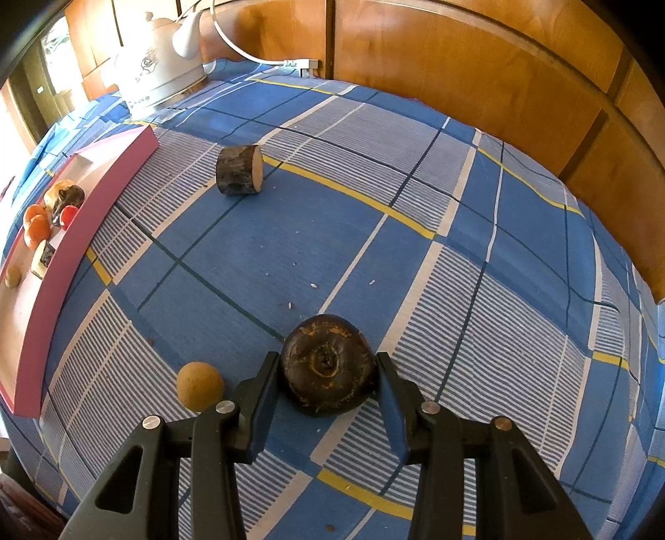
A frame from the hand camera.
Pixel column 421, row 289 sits 144 mm from the camera.
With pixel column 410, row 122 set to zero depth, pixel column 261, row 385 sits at -135 mm.
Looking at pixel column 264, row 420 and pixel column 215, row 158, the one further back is pixel column 215, row 158.
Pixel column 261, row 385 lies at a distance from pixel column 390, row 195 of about 153 mm.
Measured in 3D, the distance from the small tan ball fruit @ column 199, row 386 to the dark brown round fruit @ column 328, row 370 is 59 mm.
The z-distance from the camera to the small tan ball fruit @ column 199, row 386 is 98 mm.
